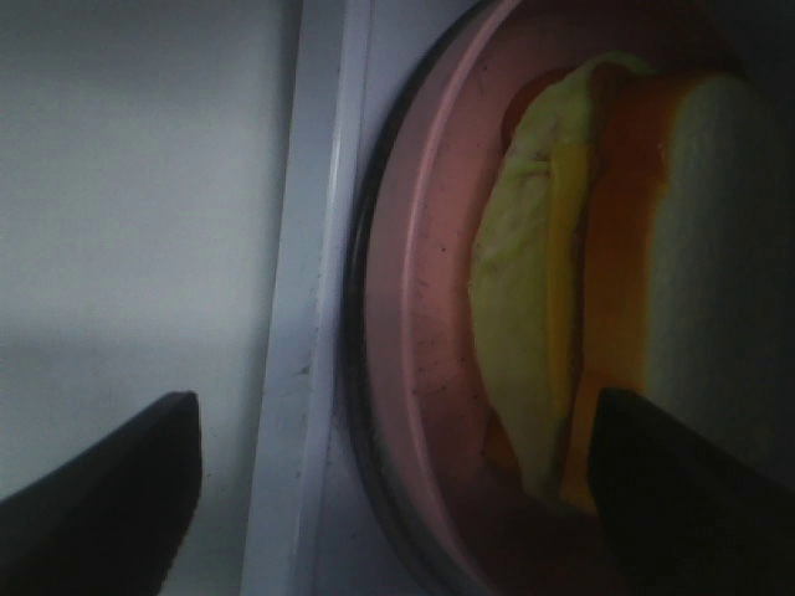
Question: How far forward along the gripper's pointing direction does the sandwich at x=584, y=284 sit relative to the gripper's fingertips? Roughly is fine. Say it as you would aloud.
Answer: seven centimetres

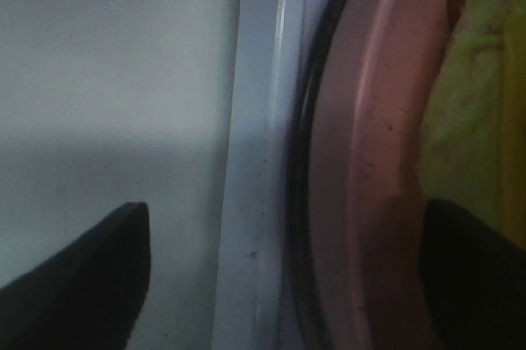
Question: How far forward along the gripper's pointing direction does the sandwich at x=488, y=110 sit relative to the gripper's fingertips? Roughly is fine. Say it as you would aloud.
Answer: two centimetres

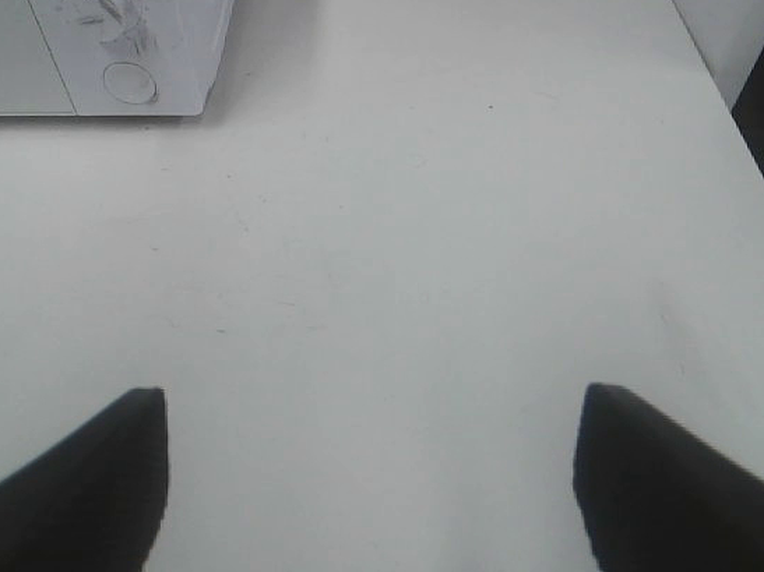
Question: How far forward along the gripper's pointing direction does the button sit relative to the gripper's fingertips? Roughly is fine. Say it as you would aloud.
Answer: forty-one centimetres

